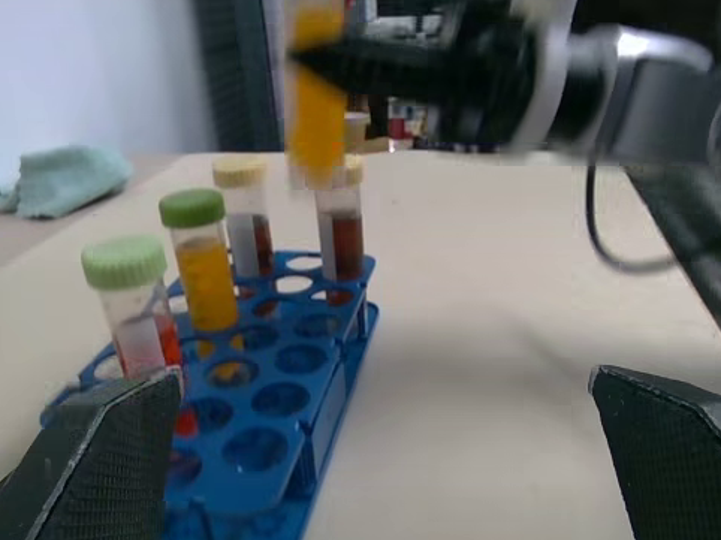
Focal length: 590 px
The breadth of the pale green cap at column 127, row 262 is about 1.3 inches.
The vector from the pale green cap at column 127, row 262 to the yellow test tube at column 326, row 12 has a length of 5.4 inches.
